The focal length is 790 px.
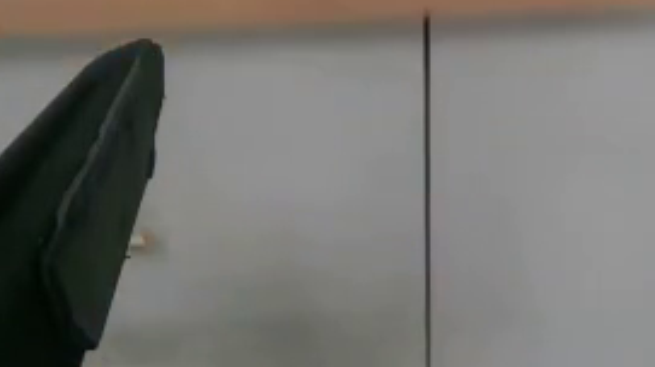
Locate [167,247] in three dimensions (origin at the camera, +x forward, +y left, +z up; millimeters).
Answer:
(468, 89, -35)

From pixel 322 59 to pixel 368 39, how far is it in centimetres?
2.3

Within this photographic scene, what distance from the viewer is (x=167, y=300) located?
519 mm

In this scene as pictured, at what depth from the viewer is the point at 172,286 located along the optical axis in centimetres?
50.5

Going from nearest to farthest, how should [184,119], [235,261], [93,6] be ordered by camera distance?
[93,6] < [184,119] < [235,261]

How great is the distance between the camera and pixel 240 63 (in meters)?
0.34

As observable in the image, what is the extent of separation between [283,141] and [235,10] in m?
0.11

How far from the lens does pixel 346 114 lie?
37.5cm

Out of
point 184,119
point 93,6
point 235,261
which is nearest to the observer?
point 93,6

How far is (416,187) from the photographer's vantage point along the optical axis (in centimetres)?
42.6

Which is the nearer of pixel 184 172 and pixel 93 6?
pixel 93 6

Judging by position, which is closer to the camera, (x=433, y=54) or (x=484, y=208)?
(x=433, y=54)

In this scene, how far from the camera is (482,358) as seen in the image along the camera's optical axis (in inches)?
23.73

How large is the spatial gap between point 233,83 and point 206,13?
6.9 centimetres

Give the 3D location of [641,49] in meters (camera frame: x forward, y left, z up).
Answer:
(0.335, -0.140, 0.059)

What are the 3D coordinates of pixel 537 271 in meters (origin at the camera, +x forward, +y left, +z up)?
(0.502, -0.134, -0.056)

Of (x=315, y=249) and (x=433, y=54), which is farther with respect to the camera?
(x=315, y=249)

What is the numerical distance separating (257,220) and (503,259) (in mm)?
156

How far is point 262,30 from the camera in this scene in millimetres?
328

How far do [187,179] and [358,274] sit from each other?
138mm

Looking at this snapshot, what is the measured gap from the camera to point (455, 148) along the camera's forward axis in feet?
1.31

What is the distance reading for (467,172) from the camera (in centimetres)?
41.6

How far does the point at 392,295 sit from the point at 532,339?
5.15 inches
